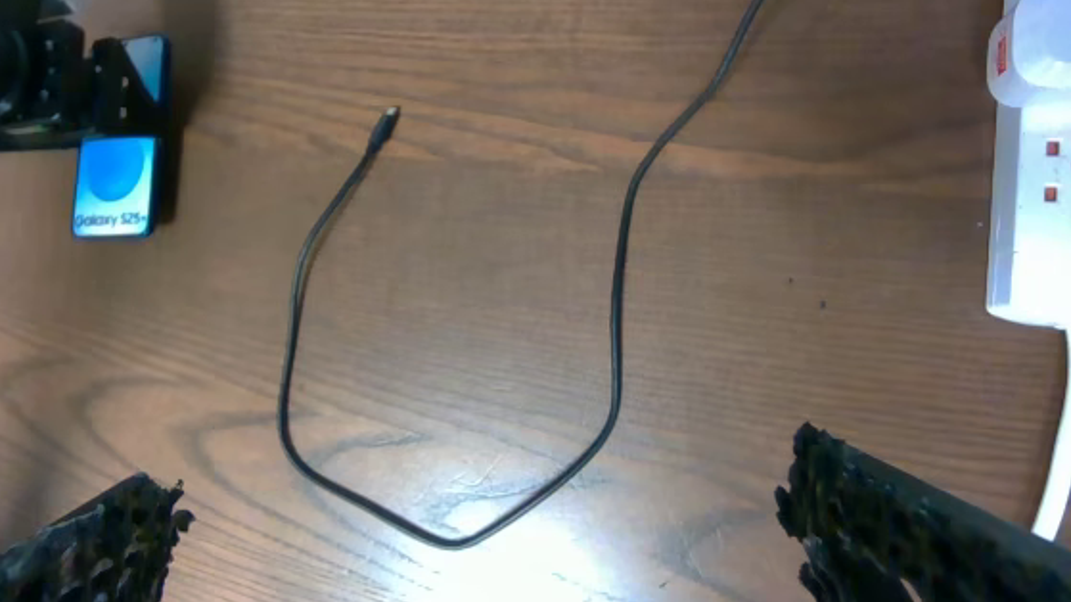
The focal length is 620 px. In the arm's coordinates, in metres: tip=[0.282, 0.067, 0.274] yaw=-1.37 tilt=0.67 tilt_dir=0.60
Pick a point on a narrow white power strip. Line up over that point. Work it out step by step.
Narrow white power strip: pixel (1031, 41)
Spot straight below the gripper: (598, 428)
Gap right in the image: about 0.199 m
Gap up in the image: about 0.175 m
Image right, in the arm's axes = (cos(yaw), sin(yaw)) = (cos(-1.37), sin(-1.37)) = (0.199, -0.980)
Image up, in the arm's axes = (-sin(yaw), cos(yaw)) = (0.980, 0.199)
Move = gap right * image right + gap up * image up = 0.199 * (0.199, -0.980) + 0.175 * (0.980, 0.199) = (0.211, -0.160) m
Target = tip + move = (0.282, 0.067) + (0.211, -0.160) = (0.493, -0.093) m
Distance to move = sqrt(0.211^2 + (-0.160)^2) = 0.265 m
Lined up before the move (within 0.02 m)? 0.265 >= 0.02, so no
